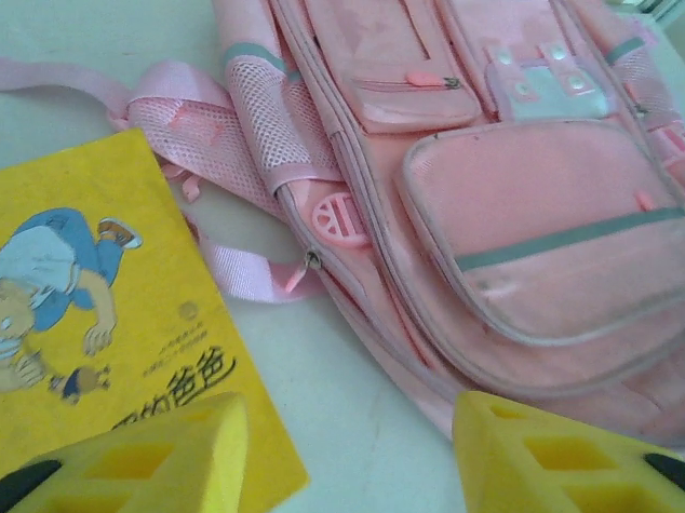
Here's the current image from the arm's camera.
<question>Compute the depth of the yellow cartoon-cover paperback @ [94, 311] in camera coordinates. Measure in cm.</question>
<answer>20.8 cm</answer>
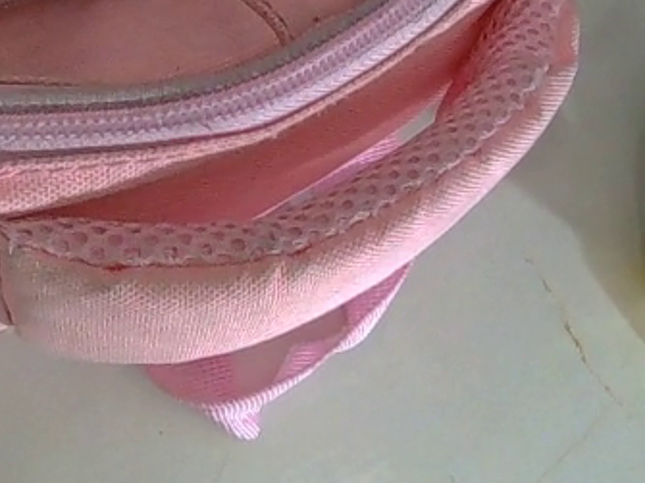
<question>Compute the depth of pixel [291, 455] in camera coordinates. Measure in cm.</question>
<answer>19.0 cm</answer>
